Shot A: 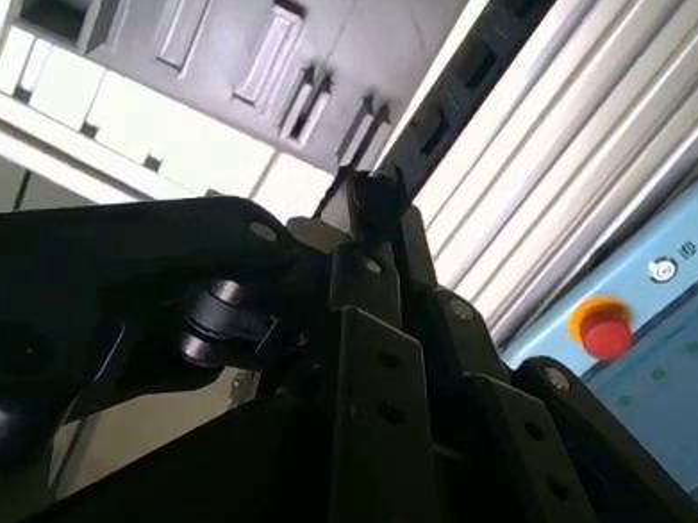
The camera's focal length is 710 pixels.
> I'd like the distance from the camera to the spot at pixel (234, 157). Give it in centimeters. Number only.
41.1
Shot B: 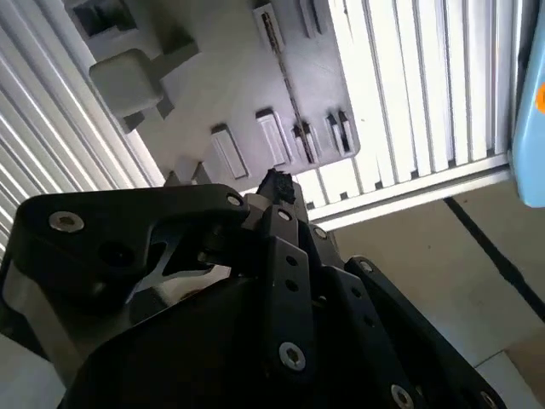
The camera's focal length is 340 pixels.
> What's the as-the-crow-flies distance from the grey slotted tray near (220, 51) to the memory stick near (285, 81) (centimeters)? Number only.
6.3
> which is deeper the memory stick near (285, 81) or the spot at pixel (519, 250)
spot at pixel (519, 250)
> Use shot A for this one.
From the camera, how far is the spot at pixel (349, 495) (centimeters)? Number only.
6.7
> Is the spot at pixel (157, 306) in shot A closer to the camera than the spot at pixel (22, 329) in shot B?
nope
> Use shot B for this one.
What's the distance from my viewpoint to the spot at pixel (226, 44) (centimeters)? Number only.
29.1
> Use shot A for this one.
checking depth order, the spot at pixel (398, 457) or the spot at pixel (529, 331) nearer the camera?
spot at pixel (398, 457)
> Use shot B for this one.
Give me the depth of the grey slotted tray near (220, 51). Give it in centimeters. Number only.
29.4
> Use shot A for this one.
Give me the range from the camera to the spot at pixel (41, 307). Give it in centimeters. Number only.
7.7
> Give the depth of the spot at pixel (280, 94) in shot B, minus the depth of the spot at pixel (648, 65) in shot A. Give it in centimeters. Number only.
-7.1
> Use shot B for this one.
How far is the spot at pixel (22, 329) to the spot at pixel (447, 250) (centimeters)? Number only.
163.5
